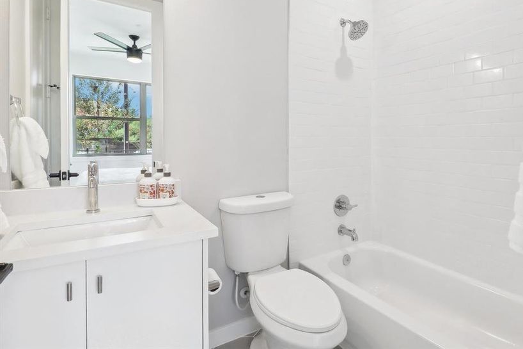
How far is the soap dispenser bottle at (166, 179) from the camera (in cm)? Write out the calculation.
Edge pixels: (165, 164), (167, 198)
True size ≈ 16.8 cm
Size in the image = sqrt((167 - 165)^2 + (198 - 164)^2) = 34 px
Focal length ≈ 310 px
Depth = focal length * true size / size in the image = 310 * 16.8 / 34 = 153.2 cm
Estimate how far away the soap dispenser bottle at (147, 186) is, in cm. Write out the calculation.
Edge pixels: (147, 170), (146, 199)
True size ≈ 13.8 cm
Size in the image = sqrt((147 - 146)^2 + (199 - 170)^2) = 29 px
Depth = focal length * true size / size in the image = 310 * 13.8 / 29 = 147.5 cm
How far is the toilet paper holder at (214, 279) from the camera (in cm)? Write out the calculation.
Edge pixels: (212, 268), (212, 295)
True size ≈ 10.9 cm
Size in the image = 295 - 268 = 27 px
Depth = focal length * true size / size in the image = 310 * 10.9 / 27 = 125.1 cm
